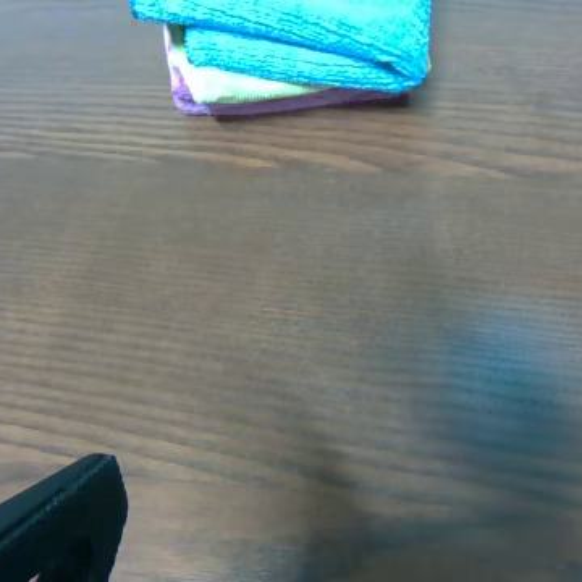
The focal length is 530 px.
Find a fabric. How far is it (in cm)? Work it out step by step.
Pixel: (351, 42)
Edge pixels: (186, 46), (427, 46)
Span in the image = 427 - 186 = 241 px
Real span ≈ 13.2 cm
Depth = focal length * real span / span in the image = 530 * 13.2 / 241 = 29.0 cm
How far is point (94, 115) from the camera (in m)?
0.34
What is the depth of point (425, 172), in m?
0.30
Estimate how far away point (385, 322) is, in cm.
23.8
